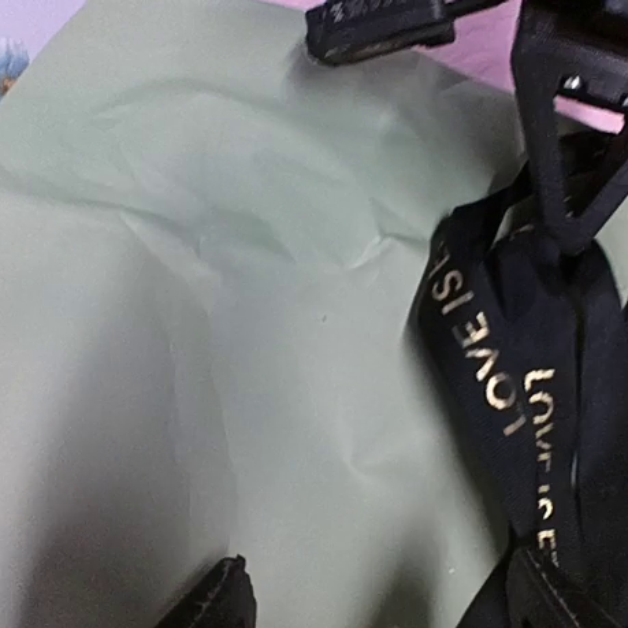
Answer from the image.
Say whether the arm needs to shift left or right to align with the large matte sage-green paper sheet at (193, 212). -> Left
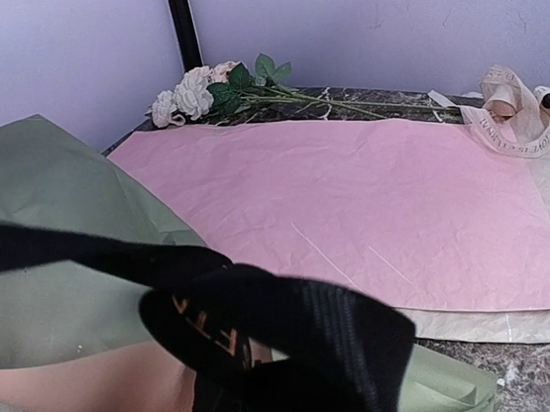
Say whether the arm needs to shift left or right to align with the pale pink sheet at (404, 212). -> Right
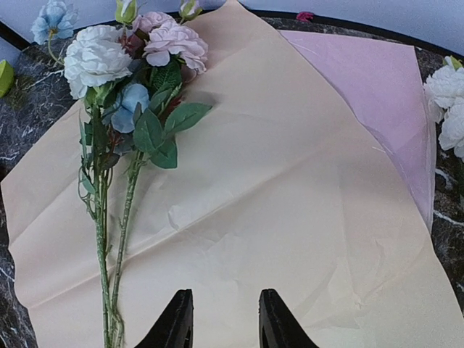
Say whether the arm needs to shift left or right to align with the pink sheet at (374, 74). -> Right
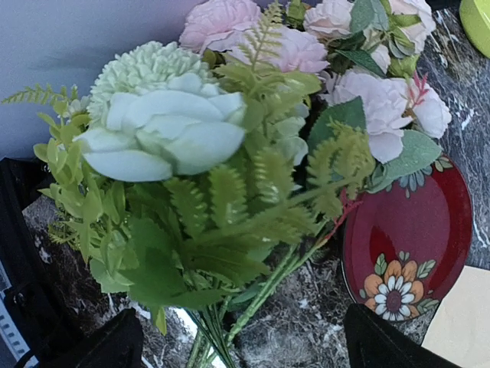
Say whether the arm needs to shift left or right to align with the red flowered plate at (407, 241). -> Right
